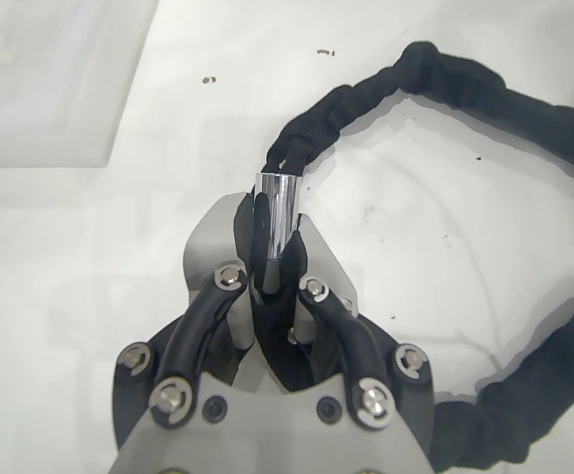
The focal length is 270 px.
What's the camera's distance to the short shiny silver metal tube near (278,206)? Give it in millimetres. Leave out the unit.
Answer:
112
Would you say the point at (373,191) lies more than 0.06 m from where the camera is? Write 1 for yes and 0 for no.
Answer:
1
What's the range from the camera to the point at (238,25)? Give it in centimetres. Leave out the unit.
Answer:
18.2
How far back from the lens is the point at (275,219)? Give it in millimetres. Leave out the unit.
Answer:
112
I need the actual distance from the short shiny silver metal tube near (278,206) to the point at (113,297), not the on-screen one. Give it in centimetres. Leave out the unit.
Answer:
10.6
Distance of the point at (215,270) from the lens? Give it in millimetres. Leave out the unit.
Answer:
86
